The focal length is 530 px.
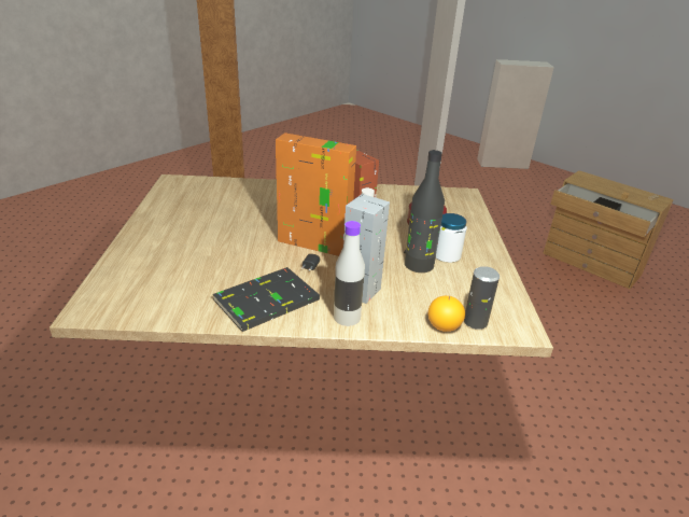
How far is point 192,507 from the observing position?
174.6 cm

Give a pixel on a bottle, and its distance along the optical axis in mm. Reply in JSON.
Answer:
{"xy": [349, 278], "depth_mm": 1067}

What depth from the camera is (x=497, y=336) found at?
3.700ft

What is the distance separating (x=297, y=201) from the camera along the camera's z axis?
4.353ft

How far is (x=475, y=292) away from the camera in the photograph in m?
1.097

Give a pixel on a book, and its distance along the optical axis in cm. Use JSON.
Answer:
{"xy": [265, 298], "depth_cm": 117.6}

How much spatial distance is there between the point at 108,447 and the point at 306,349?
0.880 metres

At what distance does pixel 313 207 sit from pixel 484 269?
0.453m

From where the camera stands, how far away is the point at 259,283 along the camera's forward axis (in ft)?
4.013

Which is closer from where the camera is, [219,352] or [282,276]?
[282,276]

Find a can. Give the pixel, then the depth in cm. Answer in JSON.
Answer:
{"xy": [481, 297], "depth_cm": 109.4}

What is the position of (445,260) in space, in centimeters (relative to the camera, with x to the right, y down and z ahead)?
(25.7, 0.4, 135.5)

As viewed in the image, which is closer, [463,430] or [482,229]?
[482,229]

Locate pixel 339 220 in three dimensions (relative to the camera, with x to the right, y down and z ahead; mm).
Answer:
(-12, -94, 1309)

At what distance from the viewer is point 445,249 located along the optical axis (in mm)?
1340

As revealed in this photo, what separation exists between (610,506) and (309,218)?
146.2cm

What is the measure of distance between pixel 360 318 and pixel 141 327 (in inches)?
17.99

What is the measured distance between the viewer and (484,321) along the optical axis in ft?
3.705

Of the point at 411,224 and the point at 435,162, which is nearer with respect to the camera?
the point at 435,162

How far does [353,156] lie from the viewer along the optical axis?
1.247 m
